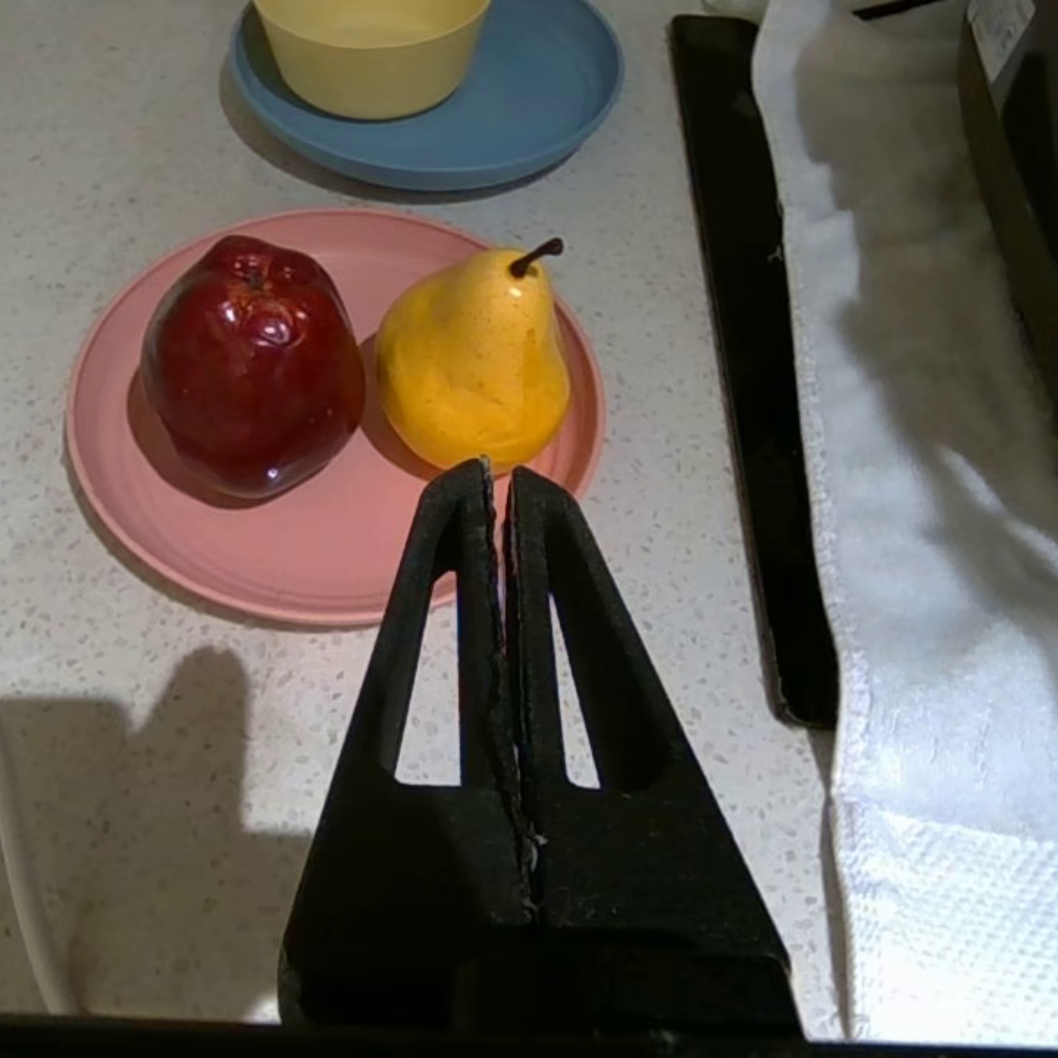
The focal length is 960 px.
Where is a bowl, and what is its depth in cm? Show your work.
Location: (368, 53)
Edges: (275, 60), (470, 60)
Apparent span = 470 - 275 = 195 px
Physical span ≈ 9.5 cm
Depth = focal length × physical span / apparent span = 960 × 9.5 / 195 = 46.8 cm
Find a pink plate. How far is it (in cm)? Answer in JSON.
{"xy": [290, 560], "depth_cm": 33.3}
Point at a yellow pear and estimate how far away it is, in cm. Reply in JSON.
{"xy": [472, 369], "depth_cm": 31.2}
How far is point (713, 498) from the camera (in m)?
0.373
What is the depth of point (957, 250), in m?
0.443
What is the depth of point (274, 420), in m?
0.298
